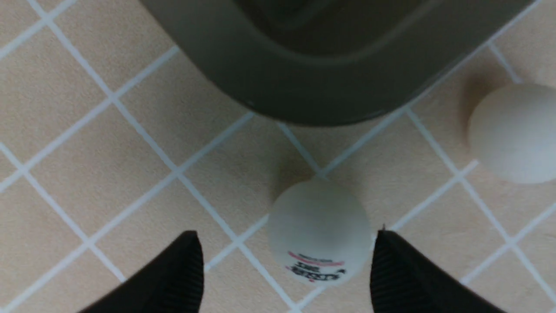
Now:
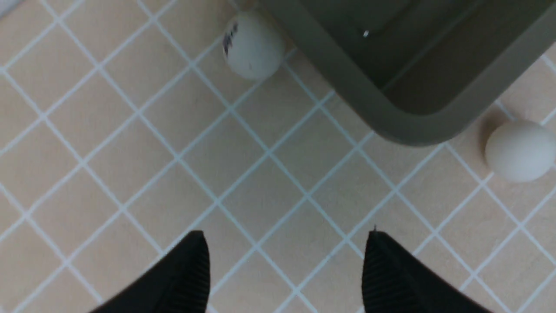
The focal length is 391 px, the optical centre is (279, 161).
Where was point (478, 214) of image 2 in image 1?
[447, 222]
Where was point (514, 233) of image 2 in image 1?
[501, 252]
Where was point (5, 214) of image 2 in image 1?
out of view
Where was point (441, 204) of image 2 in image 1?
[392, 203]
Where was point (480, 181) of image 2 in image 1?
[456, 172]
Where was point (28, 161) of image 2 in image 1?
out of view
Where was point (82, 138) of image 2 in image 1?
out of view
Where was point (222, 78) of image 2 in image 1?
out of view
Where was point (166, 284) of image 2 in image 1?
on the gripper
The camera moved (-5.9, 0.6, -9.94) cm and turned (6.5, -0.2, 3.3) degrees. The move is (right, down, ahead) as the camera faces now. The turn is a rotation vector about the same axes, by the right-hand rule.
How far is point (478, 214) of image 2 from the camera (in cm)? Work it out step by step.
Same point in image 1: (447, 222)
Lens distortion: small
Corrected for the turn = (447, 222) rotated by (-6.5, 0.2, -3.3) degrees = (457, 258)
Shift in y = 258 − 214 = 44 px
Pixels from centre = 258 − 161 = 97 px
Depth = (focal length × move down − pixels from centre × move ahead) / shift = (391 × 0.6 − 97 × (-9.94)) / 44 = (234.6 − (-964.18)) / 44 = 1198.78 / 44 = 27.2 cm
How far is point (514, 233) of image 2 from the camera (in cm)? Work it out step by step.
Same point in image 1: (501, 252)
Lens distortion: small
Corrected for the turn = (501, 252) rotated by (-6.5, 0.2, -3.3) degrees = (516, 287)
Shift in y = 287 − 233 = 54 px
Pixels from centre = 287 − 161 = 126 px
Depth = (focal length × move down − pixels from centre × move ahead) / shift = (391 × 0.6 − 126 × (-9.94)) / 54 = (234.6 − (-1252.44)) / 54 = 1487.04 / 54 = 27.5 cm
